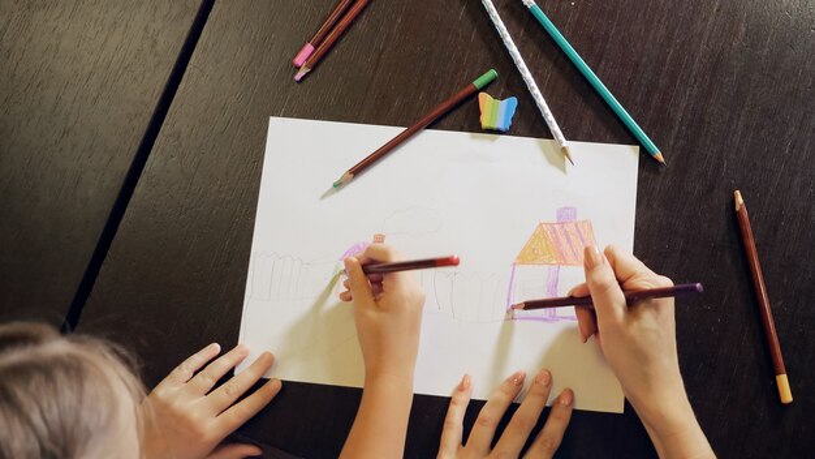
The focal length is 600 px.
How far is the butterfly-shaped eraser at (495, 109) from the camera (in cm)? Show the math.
Edge pixels: (478, 103), (518, 103)
Physical span parallel to the image plane ≈ 4.4 cm
Span in the image = 518 - 478 = 40 px
Distance from the camera = focal length · physical span / span in the image = 600 · 4.4 / 40 = 66.0 cm
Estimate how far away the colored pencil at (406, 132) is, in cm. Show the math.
Edge pixels: (333, 187), (497, 72)
Physical span parallel to the image plane ≈ 22.0 cm
Span in the image = √((497 - 333)² + (187 - 72)²) = 200 px
Distance from the camera = focal length · physical span / span in the image = 600 · 22.0 / 200 = 66.0 cm
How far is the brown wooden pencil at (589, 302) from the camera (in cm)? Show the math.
Edge pixels: (511, 308), (704, 288)
Physical span parallel to the image plane ≈ 18.6 cm
Span in the image = √((704 - 511)² + (308 - 288)²) = 194 px
Distance from the camera = focal length · physical span / span in the image = 600 · 18.6 / 194 = 57.5 cm
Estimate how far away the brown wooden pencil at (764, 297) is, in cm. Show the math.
Edge pixels: (735, 190), (788, 403)
Physical span parallel to the image plane ≈ 22.4 cm
Span in the image = √((788 - 735)² + (403 - 190)²) = 219 px
Distance from the camera = focal length · physical span / span in the image = 600 · 22.4 / 219 = 61.4 cm
